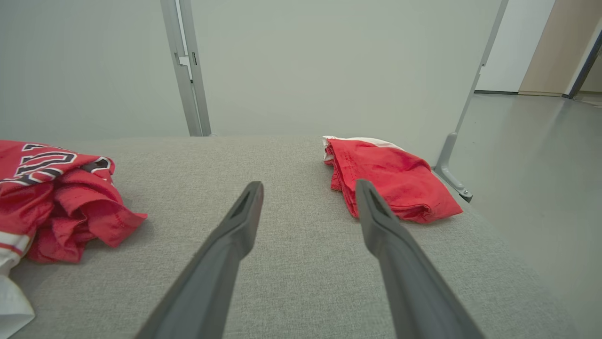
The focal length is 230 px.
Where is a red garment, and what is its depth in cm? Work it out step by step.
Location: (61, 203)
Opposite edges: (72, 261), (73, 152)
Size in pixels = √((73 − 72)² + (261 − 152)²) = 109 px
Real size ≈ 10.8 cm
Distance = focal length × real size / size in pixels = 230 × 10.8 / 109 = 22.8 cm
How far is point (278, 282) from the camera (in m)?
0.214
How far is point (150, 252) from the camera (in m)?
0.229
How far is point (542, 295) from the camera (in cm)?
22.3
